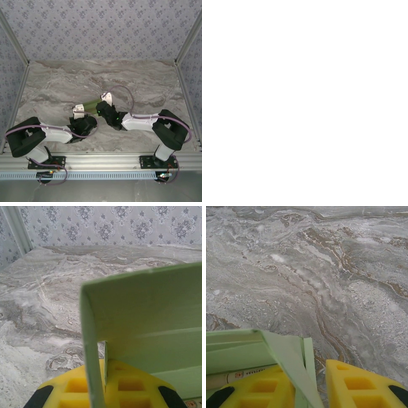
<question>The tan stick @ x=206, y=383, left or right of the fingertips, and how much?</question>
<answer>Left 3.7 inches</answer>
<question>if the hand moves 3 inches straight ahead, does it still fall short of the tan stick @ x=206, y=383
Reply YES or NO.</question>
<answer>NO</answer>
